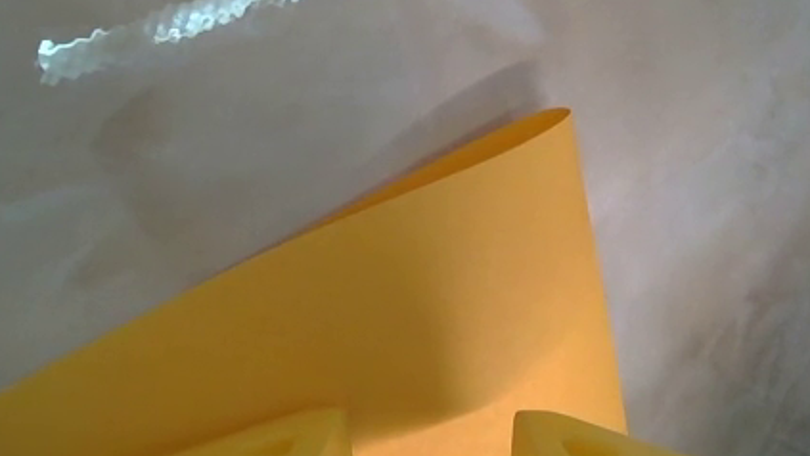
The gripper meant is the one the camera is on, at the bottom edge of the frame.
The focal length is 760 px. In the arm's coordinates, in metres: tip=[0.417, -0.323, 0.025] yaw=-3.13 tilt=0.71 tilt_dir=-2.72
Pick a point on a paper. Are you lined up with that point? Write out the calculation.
Paper: pixel (437, 311)
Going straight down, the gripper lands at: (398, 423)
Gap right in the picture ≈ 0.006 m
Gap up in the picture ≈ 0.014 m
Picture right, in the arm's axes = (cos(yaw), sin(yaw)) = (cos(-3.13), sin(-3.13)) = (-1.000, -0.012)
Picture up, in the arm's axes = (-sin(yaw), cos(yaw)) = (0.012, -1.000)
Move = gap right · picture right + gap up · picture up = 0.006 · (-1.000, -0.012) + 0.014 · (0.012, -1.000) = (-0.006, -0.014) m
Target = tip + move = (0.417, -0.323) + (-0.006, -0.014) = (0.411, -0.337) m
Length of the move = √((-0.006)² + (-0.014)²) = 0.015 m
Lined up (within 0.02 m)? 0.015 < 0.02, so yes
